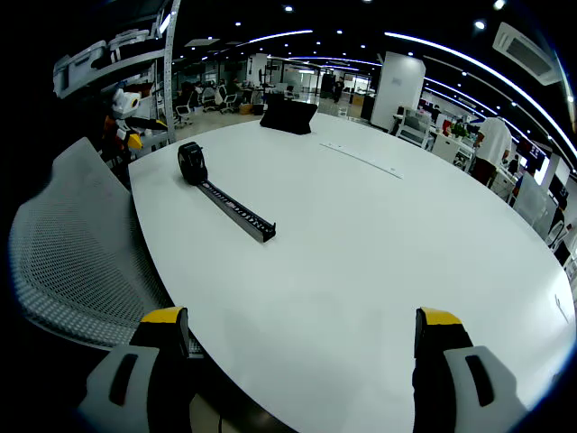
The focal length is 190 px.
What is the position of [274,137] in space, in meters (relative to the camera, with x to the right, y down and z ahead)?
(-0.078, -0.304, 0.647)

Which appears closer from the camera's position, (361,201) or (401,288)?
(401,288)

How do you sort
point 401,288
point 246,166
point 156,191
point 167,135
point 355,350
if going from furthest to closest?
point 167,135
point 246,166
point 156,191
point 401,288
point 355,350

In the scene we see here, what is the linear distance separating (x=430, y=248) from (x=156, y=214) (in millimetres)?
527

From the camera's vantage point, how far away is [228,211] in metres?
0.312

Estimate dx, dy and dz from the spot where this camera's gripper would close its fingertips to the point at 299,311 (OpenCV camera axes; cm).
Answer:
(0.0, 4.2, 7.7)

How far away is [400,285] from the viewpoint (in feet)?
0.768

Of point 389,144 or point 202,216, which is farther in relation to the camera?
point 389,144

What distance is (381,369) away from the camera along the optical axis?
14.7 cm

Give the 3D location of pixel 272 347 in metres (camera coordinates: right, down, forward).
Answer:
(-0.024, 0.132, 0.167)

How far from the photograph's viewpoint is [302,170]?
18.15 inches

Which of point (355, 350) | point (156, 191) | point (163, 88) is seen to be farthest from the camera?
point (163, 88)

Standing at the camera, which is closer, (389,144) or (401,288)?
(401,288)

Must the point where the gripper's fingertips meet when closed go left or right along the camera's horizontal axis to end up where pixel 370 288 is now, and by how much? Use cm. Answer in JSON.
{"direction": "right", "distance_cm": 9.6}

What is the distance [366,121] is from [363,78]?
5.468 ft

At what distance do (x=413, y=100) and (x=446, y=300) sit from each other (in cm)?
565.2

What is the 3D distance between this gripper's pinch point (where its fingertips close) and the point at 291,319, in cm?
8.4

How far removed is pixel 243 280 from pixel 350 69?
23.050 feet

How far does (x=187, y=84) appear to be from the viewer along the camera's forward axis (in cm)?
369.0

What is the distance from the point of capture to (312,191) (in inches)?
15.34

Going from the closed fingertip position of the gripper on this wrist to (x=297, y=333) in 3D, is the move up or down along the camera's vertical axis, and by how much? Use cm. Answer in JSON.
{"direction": "down", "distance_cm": 6.0}

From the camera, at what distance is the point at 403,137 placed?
2.354 m

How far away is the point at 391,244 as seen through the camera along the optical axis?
293 mm

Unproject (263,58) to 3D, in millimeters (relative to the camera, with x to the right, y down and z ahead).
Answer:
(-1013, -5120, 4321)

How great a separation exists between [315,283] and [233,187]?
261mm

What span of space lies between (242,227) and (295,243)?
0.281ft

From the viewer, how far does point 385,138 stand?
2.812ft
